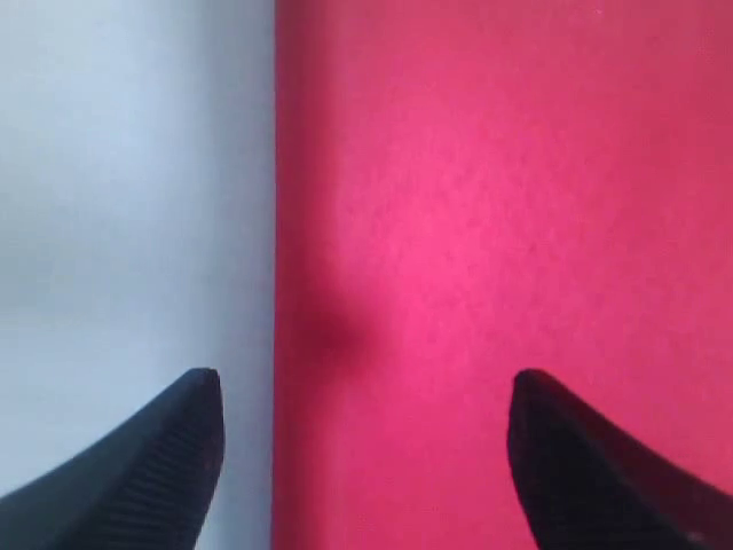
[request] Is the table at (x=126, y=173) less than 0.3 m away from where the picture was taken? Answer yes or no.
[reply] Yes.
[request] Need to know how much deeper the spot at pixel (x=728, y=392) is than the spot at pixel (x=65, y=248).
[reply] Roughly 0.025 m farther from the camera.
[request] Answer this for the image: the spot at pixel (x=184, y=24) closer to the camera than the spot at pixel (x=719, y=306)? Answer yes or no.
[reply] Yes.
[request] Quick check: how far is the spot at pixel (x=719, y=306) from the table at (x=126, y=173)?
[reply] Just about 0.175 m.
[request] Length of the straight line joining the spot at pixel (x=728, y=392) and the spot at pixel (x=296, y=267)?
[reply] Best guess: 0.139 m.
[request] What depth would a depth sensor at the camera report for the spot at pixel (x=33, y=251)?
[reply] That's 0.150 m.
[request] Estimate how far from the lens the spot at pixel (x=95, y=207) is.
[reply] Its depth is about 0.150 m.
[request] How far is the spot at pixel (x=296, y=267) from me, looking through this camera?
[reply] Somewhere near 0.154 m.
